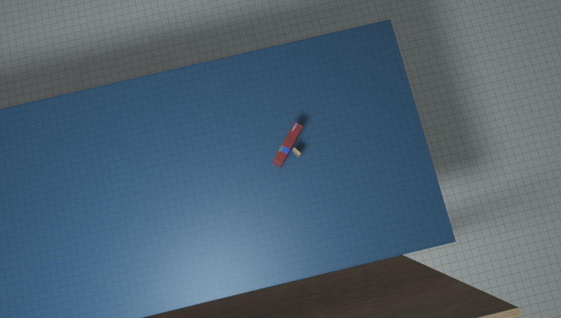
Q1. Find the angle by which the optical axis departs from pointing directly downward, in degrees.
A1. 7°

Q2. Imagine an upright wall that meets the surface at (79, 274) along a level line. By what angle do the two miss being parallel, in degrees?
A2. 90°

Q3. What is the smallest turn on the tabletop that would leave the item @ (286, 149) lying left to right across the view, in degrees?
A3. 61°

